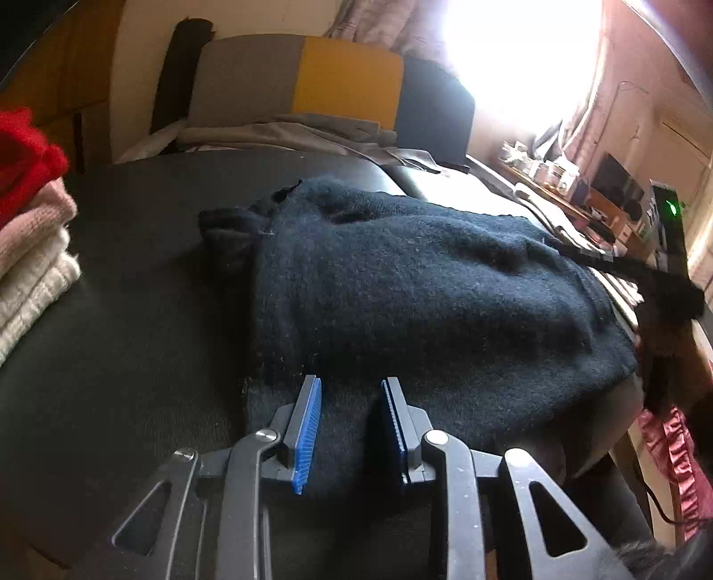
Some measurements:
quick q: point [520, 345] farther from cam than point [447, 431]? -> Yes
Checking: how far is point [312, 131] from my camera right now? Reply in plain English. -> Approximately 708mm.
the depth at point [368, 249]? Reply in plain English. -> Around 156mm.
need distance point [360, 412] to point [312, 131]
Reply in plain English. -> Best guess: 841mm.
